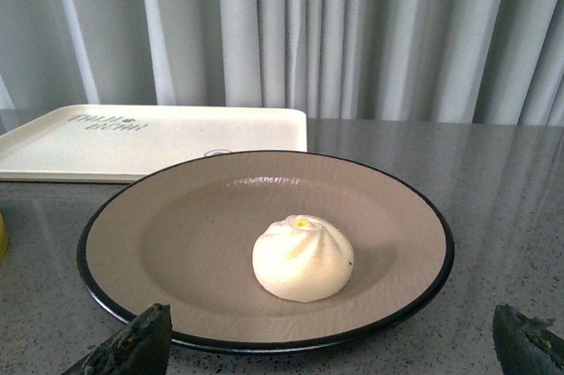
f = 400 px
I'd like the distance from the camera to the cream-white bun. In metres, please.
0.207 metres.
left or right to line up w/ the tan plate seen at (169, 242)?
Left.
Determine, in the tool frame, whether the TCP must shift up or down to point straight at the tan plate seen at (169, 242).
Down.
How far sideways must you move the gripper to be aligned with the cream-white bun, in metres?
Left 0.002 metres.
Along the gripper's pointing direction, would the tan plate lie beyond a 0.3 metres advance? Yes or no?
No.
